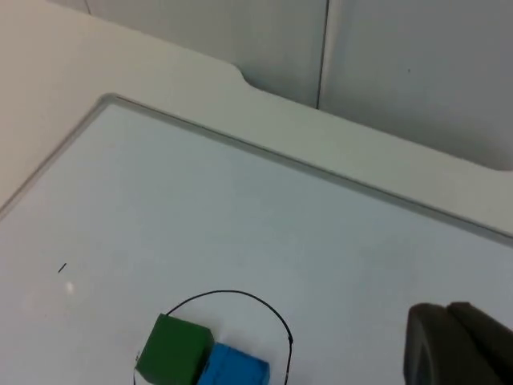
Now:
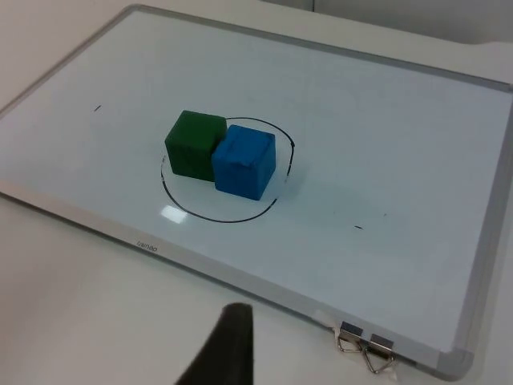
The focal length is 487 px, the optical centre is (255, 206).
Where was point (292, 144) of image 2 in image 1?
[291, 340]
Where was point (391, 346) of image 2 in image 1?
out of view
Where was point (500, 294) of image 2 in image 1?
out of view
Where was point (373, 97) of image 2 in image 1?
[385, 262]
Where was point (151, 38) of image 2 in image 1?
[128, 150]
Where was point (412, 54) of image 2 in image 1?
[430, 190]
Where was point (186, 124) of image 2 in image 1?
[163, 340]
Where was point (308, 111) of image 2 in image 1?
[308, 281]
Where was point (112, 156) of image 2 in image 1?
[78, 345]
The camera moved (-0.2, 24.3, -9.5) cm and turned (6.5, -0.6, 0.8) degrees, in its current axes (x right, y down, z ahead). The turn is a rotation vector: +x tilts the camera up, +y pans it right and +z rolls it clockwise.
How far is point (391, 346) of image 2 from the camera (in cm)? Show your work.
Match in image 1: out of view, so can't triangulate
Estimated depth ≈ 38.6 cm
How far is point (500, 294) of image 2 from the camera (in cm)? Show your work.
Match in image 1: out of view, so can't triangulate
Estimated depth ≈ 41.8 cm
